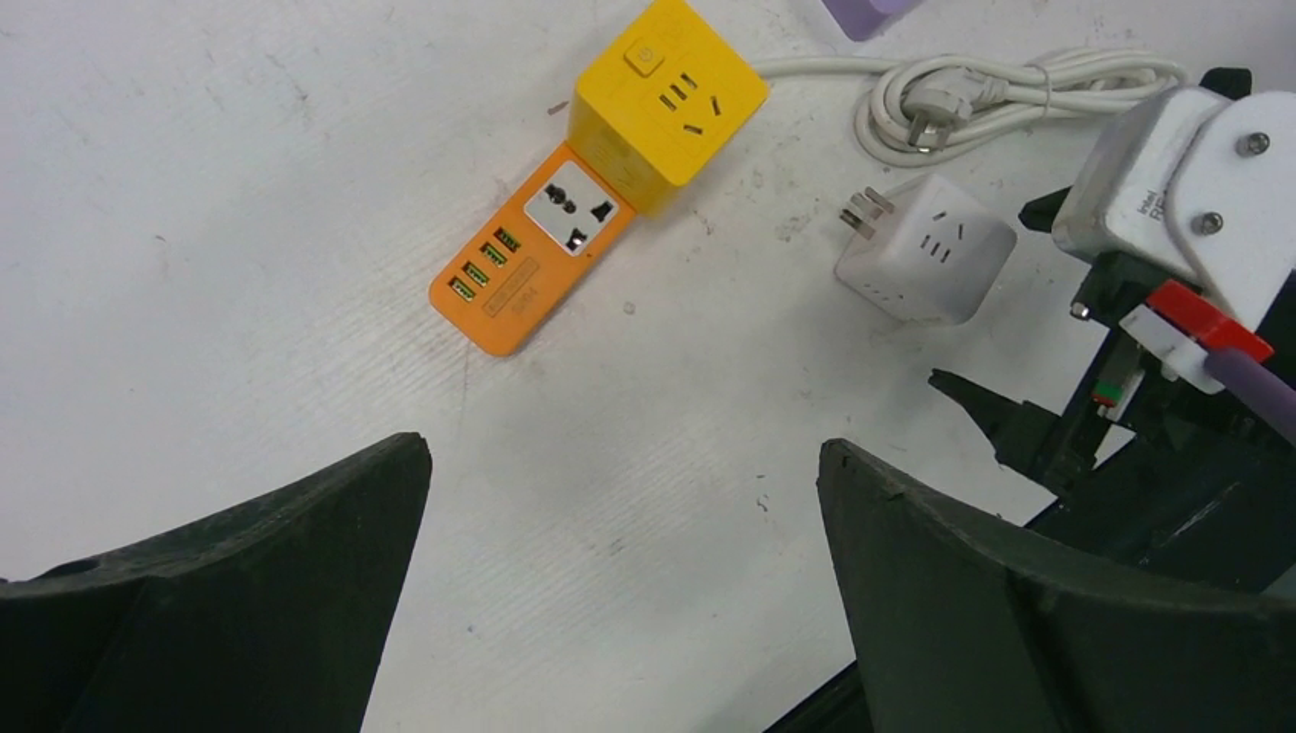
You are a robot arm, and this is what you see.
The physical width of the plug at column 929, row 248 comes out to 8 cm.
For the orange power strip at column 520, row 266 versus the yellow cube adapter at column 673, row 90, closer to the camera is the yellow cube adapter.
